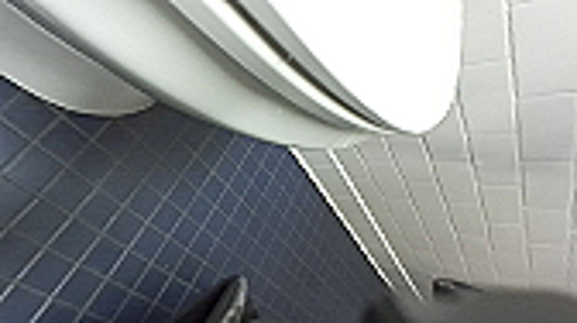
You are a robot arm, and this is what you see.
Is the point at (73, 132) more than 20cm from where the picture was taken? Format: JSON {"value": true}
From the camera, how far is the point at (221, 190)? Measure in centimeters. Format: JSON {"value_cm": 65.7}
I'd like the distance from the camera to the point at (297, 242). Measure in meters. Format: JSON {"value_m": 0.850}
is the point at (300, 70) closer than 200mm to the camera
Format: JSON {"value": true}
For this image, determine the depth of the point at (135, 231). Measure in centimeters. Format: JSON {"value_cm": 51.7}
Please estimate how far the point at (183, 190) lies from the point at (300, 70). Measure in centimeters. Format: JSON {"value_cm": 49.6}
